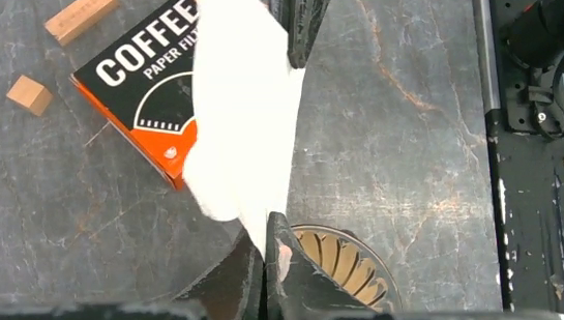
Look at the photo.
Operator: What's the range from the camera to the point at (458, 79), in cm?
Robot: I'd estimate 49.2 centimeters.
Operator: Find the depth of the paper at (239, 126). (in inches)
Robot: Somewhere near 4.4 inches.
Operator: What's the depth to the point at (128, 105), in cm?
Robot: Maybe 38.7 centimeters.
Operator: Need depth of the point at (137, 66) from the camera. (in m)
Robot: About 0.398 meters from the camera.
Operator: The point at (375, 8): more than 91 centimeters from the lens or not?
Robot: nope
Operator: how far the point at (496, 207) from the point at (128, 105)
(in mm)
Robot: It comes to 374 millimeters.
